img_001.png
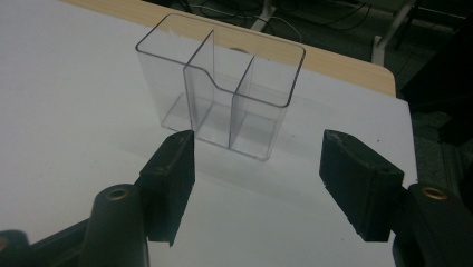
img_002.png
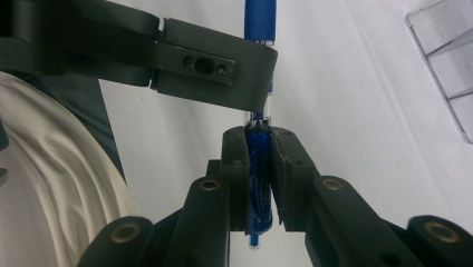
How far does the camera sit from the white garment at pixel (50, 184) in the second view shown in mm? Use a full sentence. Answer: The white garment at pixel (50, 184) in the second view shown lies at roughly 229mm from the camera.
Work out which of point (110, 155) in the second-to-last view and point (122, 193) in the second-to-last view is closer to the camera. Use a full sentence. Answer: Of point (122, 193) in the second-to-last view and point (110, 155) in the second-to-last view, the one nearer the lens is point (122, 193) in the second-to-last view.
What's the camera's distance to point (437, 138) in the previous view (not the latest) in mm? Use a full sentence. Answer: The camera depth at point (437, 138) in the previous view (not the latest) is 1122mm.
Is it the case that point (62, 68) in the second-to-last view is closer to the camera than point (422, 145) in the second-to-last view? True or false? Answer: true
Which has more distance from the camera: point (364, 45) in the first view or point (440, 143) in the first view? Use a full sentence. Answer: Of the pair point (440, 143) in the first view and point (364, 45) in the first view, the one farther out is point (364, 45) in the first view.
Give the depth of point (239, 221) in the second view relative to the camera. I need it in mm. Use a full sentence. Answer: The distance between the lens and point (239, 221) in the second view is 78mm.
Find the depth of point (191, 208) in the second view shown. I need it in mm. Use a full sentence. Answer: The z-distance from the camera to point (191, 208) in the second view shown is 62mm.
